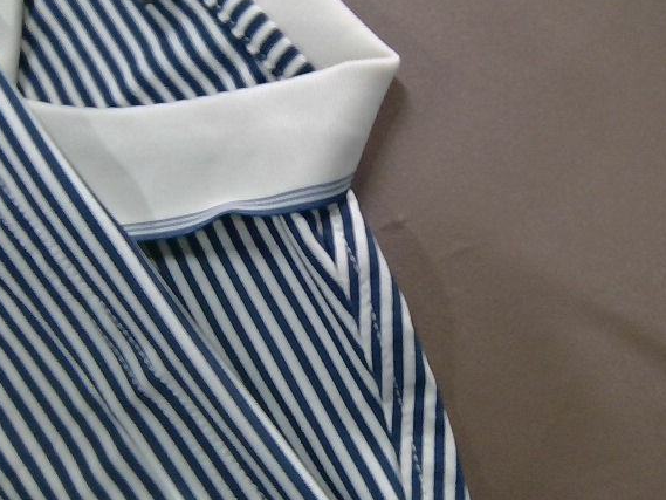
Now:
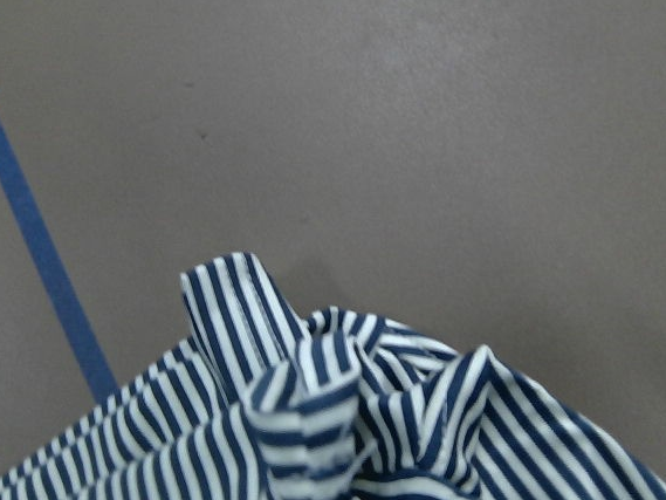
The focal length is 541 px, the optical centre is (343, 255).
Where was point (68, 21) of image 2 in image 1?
out of view
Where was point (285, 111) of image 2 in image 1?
out of view
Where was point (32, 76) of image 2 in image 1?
out of view
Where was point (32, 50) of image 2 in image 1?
out of view
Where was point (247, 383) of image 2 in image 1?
out of view
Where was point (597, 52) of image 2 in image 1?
out of view
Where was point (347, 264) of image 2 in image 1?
out of view
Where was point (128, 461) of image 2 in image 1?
out of view
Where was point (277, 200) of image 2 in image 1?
out of view
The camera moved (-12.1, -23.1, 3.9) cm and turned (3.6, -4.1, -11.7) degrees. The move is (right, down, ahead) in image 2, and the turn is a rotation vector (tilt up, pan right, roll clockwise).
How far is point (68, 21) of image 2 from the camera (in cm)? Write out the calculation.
In image 1: out of view, so can't triangulate
Depth by eye ≈ 21.7 cm
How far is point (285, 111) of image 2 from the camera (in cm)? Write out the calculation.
In image 1: out of view, so can't triangulate
Depth by eye ≈ 19.4 cm
